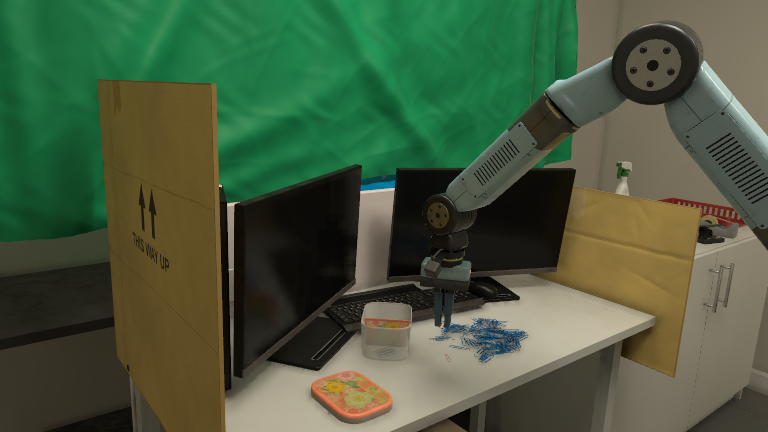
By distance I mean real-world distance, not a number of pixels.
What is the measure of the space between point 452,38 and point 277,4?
612 mm

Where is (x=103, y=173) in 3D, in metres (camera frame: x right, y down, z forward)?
(-0.599, -0.091, 1.205)

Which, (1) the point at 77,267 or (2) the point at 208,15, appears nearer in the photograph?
(2) the point at 208,15

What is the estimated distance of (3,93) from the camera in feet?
3.637

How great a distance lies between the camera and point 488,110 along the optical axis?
1.954m

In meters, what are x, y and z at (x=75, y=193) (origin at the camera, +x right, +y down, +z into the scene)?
(-0.647, -0.047, 1.184)

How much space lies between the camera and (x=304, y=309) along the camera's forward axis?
1230mm

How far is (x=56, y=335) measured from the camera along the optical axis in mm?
1206

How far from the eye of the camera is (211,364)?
0.767m

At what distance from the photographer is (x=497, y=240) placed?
1.621m

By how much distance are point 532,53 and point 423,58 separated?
52.0 cm

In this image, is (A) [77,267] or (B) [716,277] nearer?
(A) [77,267]

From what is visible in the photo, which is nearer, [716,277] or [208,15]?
[208,15]

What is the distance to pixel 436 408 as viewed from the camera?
1.042 meters

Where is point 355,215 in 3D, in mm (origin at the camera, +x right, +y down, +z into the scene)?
(-73, -1, 1443)

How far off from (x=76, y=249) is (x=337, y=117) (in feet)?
2.724

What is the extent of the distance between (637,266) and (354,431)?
3.215ft

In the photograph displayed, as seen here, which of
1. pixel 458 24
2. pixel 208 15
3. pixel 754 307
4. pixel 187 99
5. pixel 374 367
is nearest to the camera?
pixel 187 99

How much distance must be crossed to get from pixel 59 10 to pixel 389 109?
0.867 m

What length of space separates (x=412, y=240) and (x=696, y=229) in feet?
2.359

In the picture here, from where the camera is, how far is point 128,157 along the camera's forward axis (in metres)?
0.999

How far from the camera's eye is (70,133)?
1185 mm

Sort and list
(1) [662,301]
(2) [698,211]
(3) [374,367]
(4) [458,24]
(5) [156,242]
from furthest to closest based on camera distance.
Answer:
(4) [458,24]
(1) [662,301]
(2) [698,211]
(3) [374,367]
(5) [156,242]
